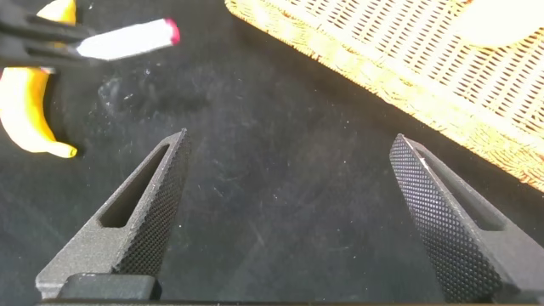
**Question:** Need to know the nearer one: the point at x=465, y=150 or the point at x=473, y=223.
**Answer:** The closer one is the point at x=473, y=223.

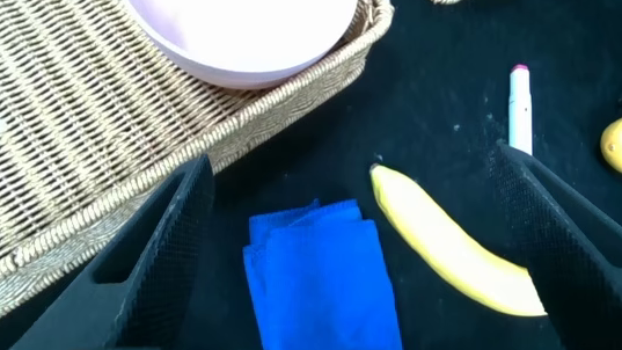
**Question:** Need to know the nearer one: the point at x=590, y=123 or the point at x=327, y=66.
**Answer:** The closer one is the point at x=327, y=66.

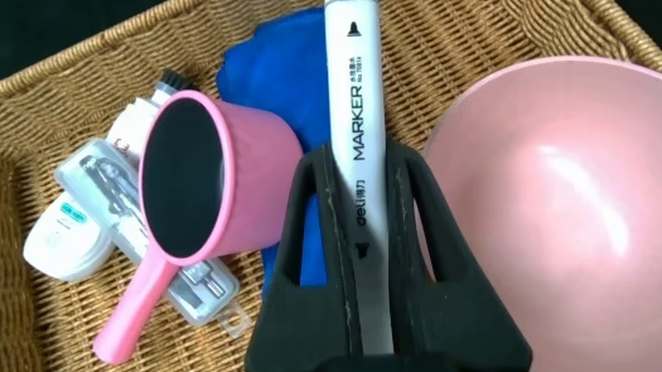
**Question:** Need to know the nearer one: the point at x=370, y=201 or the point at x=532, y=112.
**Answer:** The closer one is the point at x=370, y=201.

